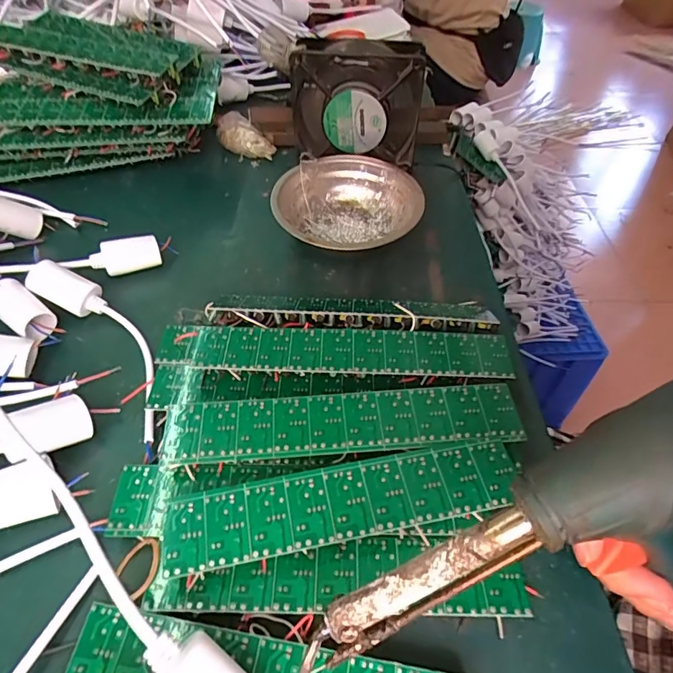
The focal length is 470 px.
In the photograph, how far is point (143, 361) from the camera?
0.336 meters

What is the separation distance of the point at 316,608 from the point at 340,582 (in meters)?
0.016

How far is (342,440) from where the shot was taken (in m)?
0.266

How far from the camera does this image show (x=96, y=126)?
0.453 m

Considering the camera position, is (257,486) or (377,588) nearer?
(377,588)

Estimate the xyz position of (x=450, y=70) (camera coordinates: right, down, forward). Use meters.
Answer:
(0.280, -0.651, 1.159)

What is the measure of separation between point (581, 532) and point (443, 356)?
0.152m

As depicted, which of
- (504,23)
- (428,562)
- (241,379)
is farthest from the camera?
(504,23)

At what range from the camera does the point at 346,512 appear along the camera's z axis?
9.40 inches

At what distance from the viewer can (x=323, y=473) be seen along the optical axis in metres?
0.251

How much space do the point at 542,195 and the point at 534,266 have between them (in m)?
0.152

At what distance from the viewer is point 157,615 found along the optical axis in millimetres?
221

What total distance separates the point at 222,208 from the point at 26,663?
0.375 meters

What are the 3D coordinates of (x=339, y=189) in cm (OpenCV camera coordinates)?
(0.2, -14.1, 45.4)

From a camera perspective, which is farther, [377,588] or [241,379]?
[241,379]

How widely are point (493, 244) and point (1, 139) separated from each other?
743 mm

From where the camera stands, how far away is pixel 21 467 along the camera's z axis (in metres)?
0.267

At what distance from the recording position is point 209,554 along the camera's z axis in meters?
0.225

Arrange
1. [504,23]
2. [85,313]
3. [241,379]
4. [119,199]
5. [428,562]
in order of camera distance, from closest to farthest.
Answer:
[428,562], [241,379], [85,313], [119,199], [504,23]

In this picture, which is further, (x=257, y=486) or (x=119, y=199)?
(x=119, y=199)

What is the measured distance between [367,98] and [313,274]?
0.574 ft

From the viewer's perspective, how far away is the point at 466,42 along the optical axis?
43.72 inches

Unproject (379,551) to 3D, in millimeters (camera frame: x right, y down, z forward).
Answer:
(22, 110, 242)
